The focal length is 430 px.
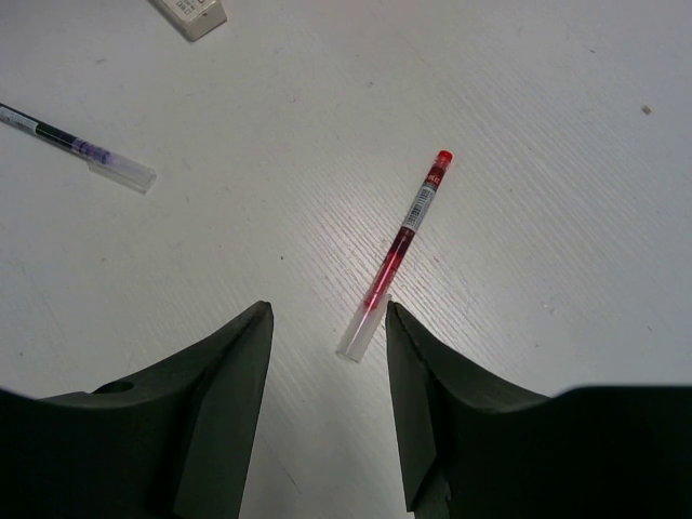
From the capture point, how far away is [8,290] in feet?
0.832

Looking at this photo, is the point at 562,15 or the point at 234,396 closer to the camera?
the point at 234,396

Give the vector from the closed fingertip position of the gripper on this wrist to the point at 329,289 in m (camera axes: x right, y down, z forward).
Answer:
(-0.004, -0.003, 0.104)

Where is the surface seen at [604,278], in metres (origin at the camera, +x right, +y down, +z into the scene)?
(0.157, 0.008, 0.255)

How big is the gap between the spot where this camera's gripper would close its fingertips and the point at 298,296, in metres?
0.106

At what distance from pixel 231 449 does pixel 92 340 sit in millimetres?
192

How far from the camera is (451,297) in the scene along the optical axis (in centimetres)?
25.3

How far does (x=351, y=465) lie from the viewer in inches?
9.08

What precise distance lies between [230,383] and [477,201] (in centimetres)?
21.4

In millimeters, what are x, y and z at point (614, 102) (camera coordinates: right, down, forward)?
(183, -112, 285)

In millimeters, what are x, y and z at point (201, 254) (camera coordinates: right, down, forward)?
(-89, -7, 259)

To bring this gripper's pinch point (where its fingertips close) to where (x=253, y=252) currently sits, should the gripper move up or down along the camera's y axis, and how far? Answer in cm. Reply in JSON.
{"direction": "up", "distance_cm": 2.5}

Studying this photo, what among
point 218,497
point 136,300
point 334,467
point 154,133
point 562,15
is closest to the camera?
point 218,497

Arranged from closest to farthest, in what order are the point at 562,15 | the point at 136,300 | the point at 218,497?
the point at 218,497 < the point at 136,300 < the point at 562,15

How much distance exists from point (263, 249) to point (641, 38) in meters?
0.304

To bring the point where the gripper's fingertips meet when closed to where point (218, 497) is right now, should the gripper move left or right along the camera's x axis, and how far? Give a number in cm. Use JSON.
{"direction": "left", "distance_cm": 2.1}

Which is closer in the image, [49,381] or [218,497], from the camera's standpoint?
[218,497]

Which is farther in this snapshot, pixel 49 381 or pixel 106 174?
pixel 106 174

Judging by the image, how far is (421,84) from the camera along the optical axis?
28.8 centimetres

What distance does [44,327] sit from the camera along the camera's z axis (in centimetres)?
24.8

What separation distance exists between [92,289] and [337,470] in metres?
0.180

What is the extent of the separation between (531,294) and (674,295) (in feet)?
0.286

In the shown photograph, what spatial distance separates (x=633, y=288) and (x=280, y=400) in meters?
0.221

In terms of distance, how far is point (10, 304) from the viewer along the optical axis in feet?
0.824

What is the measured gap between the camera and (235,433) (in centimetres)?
10.1

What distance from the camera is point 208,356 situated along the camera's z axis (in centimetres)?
9.4

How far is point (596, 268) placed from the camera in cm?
25.7
